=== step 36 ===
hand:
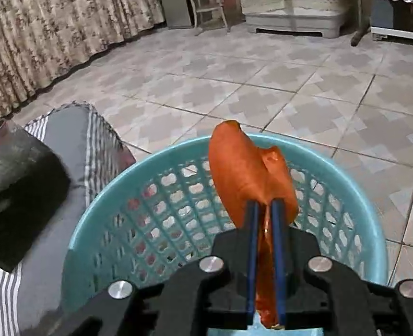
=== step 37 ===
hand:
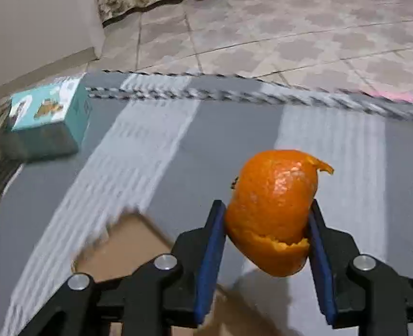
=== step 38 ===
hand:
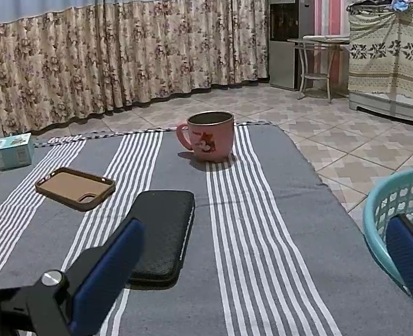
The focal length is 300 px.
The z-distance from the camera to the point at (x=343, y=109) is 218.2cm.
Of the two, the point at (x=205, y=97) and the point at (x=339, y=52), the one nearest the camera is the point at (x=339, y=52).
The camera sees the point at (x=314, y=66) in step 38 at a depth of 265.0cm.
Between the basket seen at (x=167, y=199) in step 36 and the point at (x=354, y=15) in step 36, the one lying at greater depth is the point at (x=354, y=15) in step 36.
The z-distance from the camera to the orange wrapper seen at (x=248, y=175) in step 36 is 11.7cm.
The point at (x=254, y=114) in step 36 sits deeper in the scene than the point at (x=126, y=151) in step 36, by 61.4cm.
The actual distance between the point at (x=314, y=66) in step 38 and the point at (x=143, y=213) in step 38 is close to 276.6cm.
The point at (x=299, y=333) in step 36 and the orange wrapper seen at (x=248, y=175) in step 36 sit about 30.5cm from each other.
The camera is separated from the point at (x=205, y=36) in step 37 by 147.9cm.
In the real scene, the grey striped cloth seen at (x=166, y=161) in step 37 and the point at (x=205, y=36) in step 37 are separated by 139.8cm, point to point.
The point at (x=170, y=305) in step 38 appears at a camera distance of 24.7cm.
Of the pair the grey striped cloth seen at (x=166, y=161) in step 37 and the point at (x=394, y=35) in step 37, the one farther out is the point at (x=394, y=35) in step 37.
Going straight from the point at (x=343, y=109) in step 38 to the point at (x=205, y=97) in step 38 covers 131.1cm.
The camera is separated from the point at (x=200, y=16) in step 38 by 259.5cm.
